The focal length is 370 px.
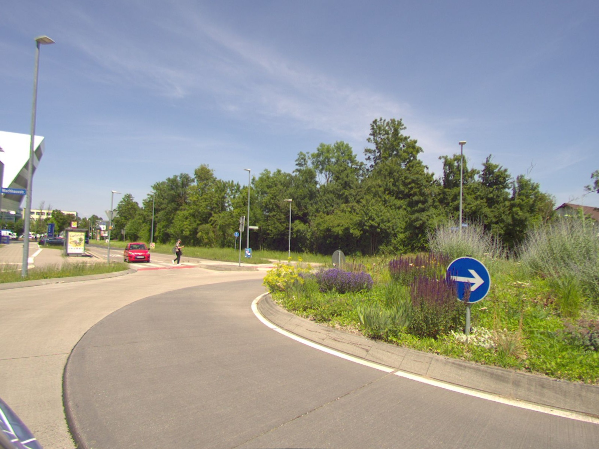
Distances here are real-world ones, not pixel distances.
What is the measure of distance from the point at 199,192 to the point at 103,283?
60207 mm

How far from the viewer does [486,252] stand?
357 inches

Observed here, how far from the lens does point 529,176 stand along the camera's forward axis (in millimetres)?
33479

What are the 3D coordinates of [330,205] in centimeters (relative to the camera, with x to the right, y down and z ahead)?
(358, -209, 4354)

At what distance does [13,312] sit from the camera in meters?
8.19

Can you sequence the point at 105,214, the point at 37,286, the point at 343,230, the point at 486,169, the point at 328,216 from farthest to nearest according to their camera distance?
the point at 328,216 > the point at 343,230 > the point at 486,169 > the point at 105,214 > the point at 37,286

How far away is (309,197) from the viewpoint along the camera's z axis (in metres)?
44.5

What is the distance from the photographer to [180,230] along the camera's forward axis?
77.7 m

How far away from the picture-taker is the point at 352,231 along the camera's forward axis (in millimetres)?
37626

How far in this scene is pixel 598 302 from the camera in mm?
5696

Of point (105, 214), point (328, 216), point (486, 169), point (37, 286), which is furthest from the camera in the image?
point (328, 216)

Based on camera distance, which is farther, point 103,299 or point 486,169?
point 486,169

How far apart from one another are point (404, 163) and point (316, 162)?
51.0 ft

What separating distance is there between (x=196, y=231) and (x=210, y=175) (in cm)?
1274

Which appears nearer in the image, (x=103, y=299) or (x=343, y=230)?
(x=103, y=299)

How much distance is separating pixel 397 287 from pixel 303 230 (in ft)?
112

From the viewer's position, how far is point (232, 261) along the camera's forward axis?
36789mm

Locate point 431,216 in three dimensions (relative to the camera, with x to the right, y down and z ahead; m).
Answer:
(12.43, -0.78, 35.29)

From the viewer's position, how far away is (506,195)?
33821 mm

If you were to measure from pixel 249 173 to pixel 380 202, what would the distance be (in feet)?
44.8

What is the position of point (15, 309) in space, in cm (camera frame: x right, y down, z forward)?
(-657, 193, 857)

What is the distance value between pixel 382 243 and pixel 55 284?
95.8 ft

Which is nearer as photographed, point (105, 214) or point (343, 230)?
point (105, 214)
